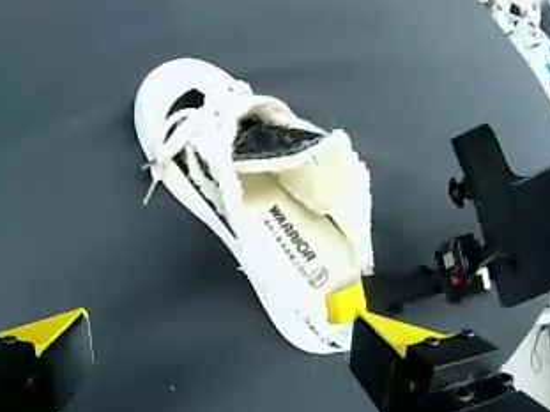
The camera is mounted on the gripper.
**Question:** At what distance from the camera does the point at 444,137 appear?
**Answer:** roughly 39.6 centimetres

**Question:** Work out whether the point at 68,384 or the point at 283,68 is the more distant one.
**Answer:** the point at 283,68

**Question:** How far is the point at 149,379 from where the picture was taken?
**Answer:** roughly 23.7 centimetres

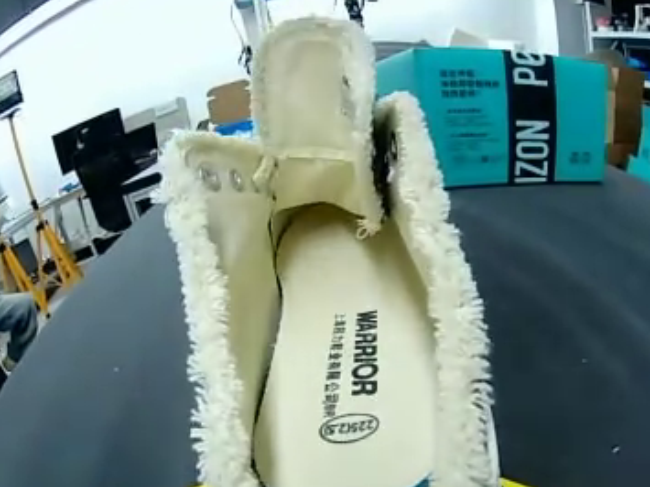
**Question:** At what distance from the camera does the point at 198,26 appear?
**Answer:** roughly 268.2 centimetres

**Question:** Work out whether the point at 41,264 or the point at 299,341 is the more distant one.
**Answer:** the point at 41,264

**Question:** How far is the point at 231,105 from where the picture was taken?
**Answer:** roughly 170.1 centimetres

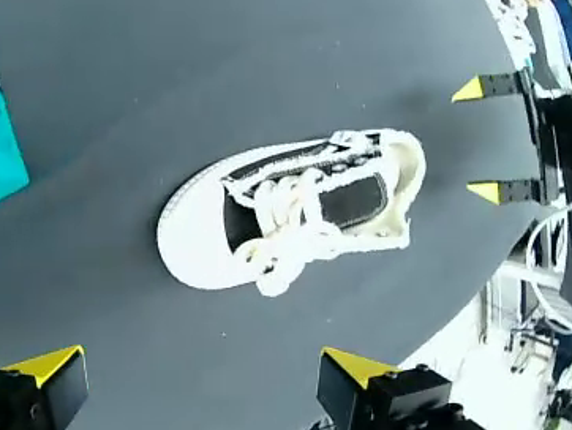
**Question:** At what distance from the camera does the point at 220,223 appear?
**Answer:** roughly 23.2 centimetres

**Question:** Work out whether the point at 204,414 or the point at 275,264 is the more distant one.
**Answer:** the point at 204,414

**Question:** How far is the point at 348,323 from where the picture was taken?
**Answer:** roughly 35.1 centimetres

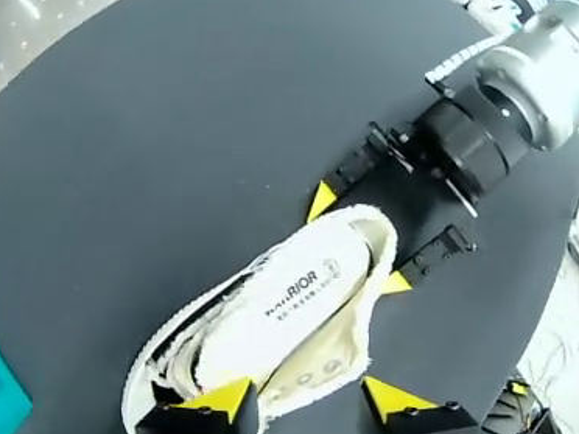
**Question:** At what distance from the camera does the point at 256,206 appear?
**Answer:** roughly 28.9 centimetres

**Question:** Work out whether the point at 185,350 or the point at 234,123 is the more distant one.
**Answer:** the point at 234,123

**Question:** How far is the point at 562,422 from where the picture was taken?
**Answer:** roughly 105.4 centimetres

